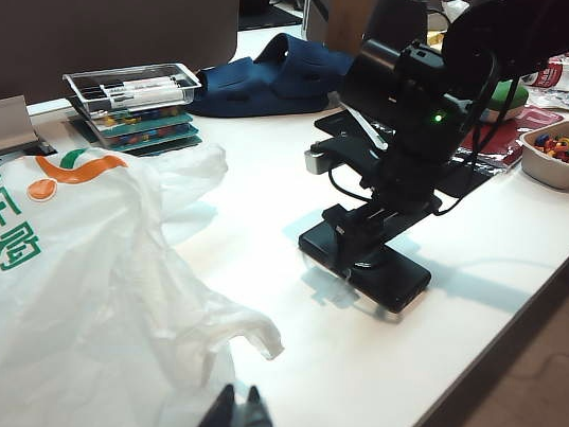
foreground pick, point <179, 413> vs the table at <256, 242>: Point <179, 413>
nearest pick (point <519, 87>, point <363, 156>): Point <363, 156>
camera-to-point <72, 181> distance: 0.317 m
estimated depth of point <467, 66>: 0.363 m
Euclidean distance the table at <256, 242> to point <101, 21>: 0.453 m
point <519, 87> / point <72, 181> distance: 0.807 m
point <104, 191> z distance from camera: 0.311 m
